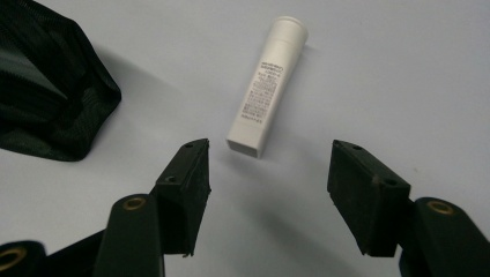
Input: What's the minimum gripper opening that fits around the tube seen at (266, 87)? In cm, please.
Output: Roughly 1.9 centimetres
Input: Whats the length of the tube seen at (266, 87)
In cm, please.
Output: Roughly 9.0 centimetres
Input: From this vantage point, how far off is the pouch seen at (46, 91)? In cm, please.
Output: Roughly 11.9 centimetres
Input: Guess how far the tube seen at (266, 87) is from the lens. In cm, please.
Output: Roughly 14.3 centimetres
